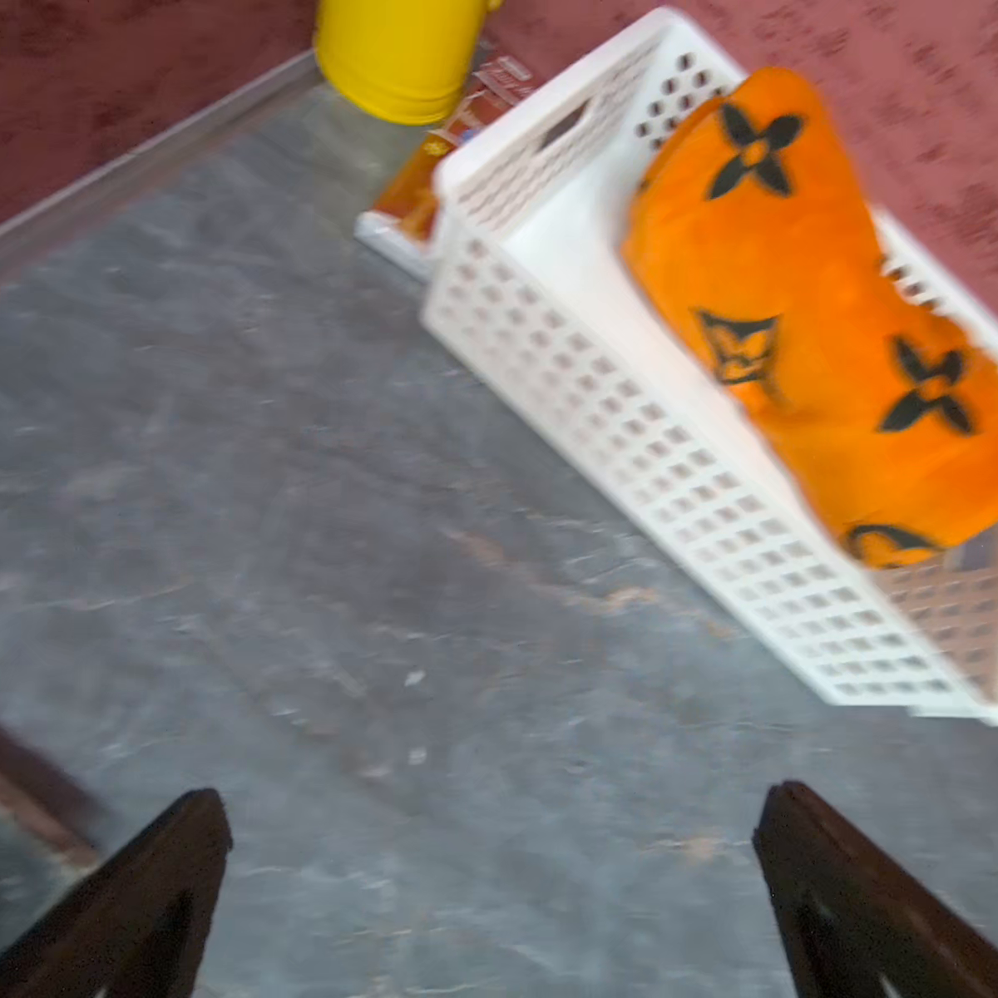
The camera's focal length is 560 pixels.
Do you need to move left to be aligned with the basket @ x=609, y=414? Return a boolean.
false
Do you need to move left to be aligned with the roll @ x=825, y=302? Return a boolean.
false
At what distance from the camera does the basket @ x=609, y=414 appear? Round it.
approximately 0.27 meters
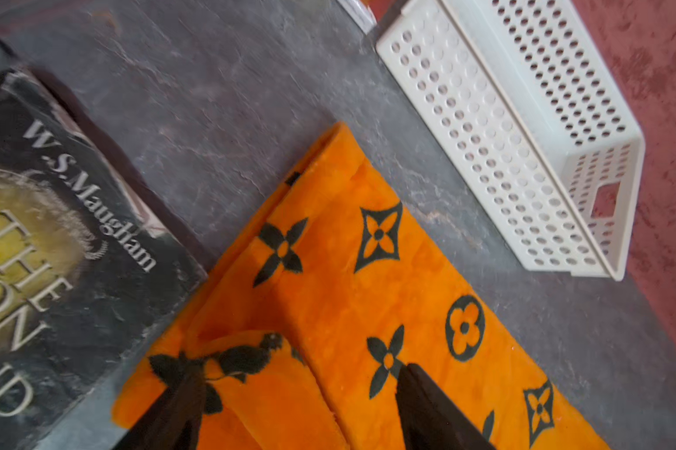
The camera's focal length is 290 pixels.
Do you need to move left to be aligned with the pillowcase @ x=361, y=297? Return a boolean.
false
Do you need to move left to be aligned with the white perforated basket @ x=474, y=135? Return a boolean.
false
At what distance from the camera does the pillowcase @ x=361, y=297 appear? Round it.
approximately 0.24 meters
